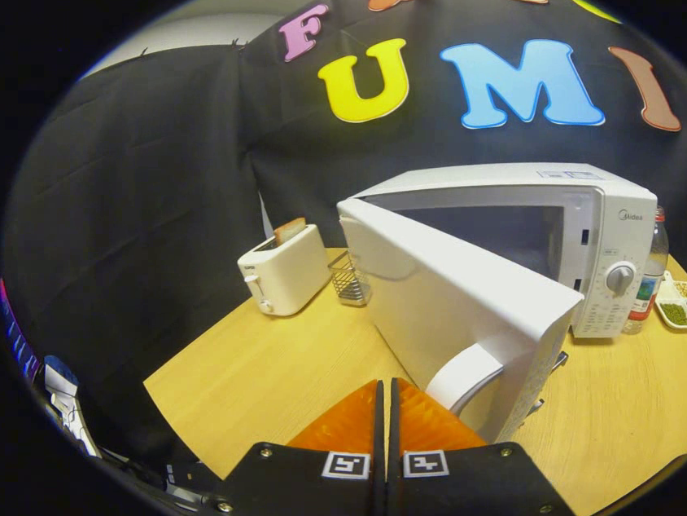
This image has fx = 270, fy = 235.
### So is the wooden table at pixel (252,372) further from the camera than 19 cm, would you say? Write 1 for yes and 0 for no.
1

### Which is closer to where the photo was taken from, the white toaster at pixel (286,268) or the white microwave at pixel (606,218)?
the white microwave

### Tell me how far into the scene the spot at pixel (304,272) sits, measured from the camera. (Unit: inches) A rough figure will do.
25 in

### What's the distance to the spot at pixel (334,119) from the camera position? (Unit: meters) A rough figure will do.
0.75 m

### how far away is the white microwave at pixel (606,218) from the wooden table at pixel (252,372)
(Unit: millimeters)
588 mm

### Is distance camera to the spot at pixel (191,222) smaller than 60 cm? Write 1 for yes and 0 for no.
0

